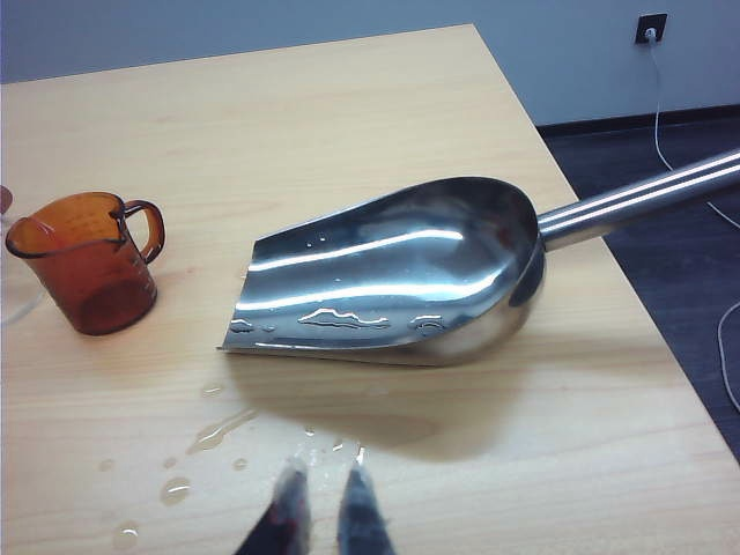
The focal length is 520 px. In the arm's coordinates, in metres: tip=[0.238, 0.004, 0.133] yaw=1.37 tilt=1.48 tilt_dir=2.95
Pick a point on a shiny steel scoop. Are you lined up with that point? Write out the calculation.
Shiny steel scoop: pixel (393, 272)
Spot straight below the gripper: below the picture
Gap right in the picture ≈ 0.005 m
Gap up in the picture ≈ 0.178 m
Picture right, in the arm's axes = (cos(yaw), sin(yaw)) = (cos(1.37), sin(1.37)) = (0.199, 0.980)
Picture up, in the arm's axes = (-sin(yaw), cos(yaw)) = (-0.980, 0.199)
Move = gap right × picture right + gap up × picture up = 0.005 × (0.199, 0.980) + 0.178 × (-0.980, 0.199) = (-0.173, 0.040) m
New position = tip + move = (0.238, 0.004) + (-0.173, 0.040) = (0.065, 0.044) m
Length of the move = √((-0.173)² + 0.040²) = 0.178 m
Lined up (within 0.02 m)? 0.178 ≥ 0.02, so no
